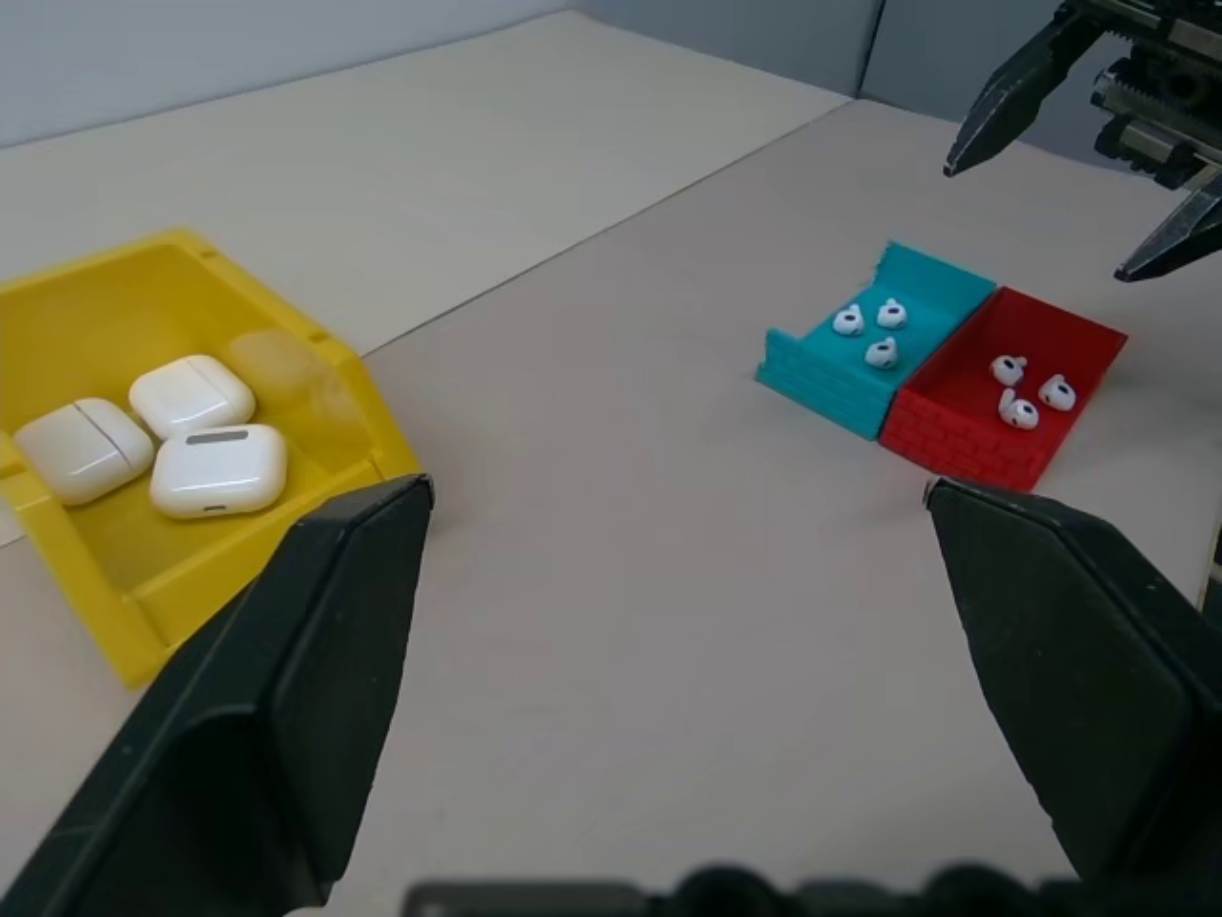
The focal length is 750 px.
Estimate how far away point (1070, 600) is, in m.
0.073
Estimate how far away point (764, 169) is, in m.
0.608
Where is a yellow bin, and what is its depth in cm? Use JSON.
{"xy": [90, 323], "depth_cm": 31.3}
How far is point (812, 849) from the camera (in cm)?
21.7
